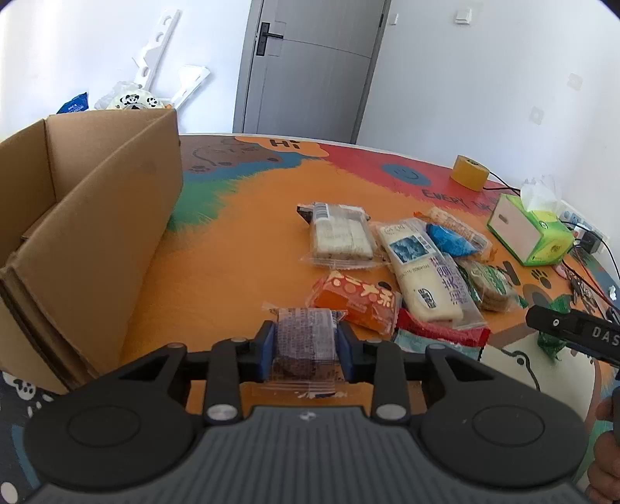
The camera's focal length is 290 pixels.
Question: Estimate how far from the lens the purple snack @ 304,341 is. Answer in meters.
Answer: Around 0.137m

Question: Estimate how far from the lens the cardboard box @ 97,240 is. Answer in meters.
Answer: Around 0.101m

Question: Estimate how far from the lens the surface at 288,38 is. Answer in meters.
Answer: Around 1.372m

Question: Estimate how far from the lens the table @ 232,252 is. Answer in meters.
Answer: Around 0.226m

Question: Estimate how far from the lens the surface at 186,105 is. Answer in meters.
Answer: Around 1.497m

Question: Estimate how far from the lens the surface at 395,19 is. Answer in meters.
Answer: Around 1.252m

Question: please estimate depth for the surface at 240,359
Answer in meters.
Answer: Around 0.099m

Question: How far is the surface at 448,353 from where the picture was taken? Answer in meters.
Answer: Around 0.089m

